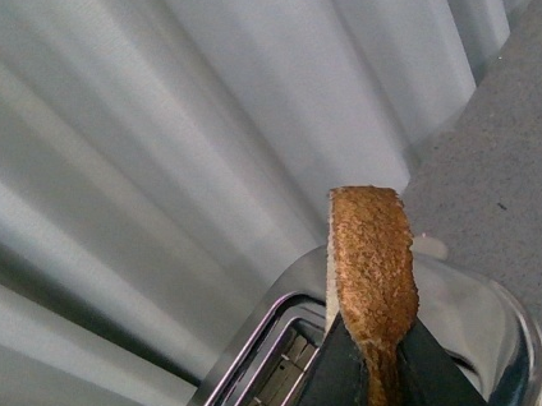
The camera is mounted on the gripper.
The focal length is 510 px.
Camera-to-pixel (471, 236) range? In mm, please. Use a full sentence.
Relative to the camera, pixel (471, 236) sits at a depth of 460 mm.
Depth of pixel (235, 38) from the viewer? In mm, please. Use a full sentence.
The depth at pixel (235, 38) is 413 mm.
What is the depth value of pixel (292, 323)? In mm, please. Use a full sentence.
Pixel (292, 323) sits 271 mm from the camera.
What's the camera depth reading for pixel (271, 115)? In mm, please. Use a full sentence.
From the viewpoint of this photo, pixel (271, 115) is 467 mm away.
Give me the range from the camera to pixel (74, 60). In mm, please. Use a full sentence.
Relative to the camera, pixel (74, 60) sits at a depth of 335 mm.
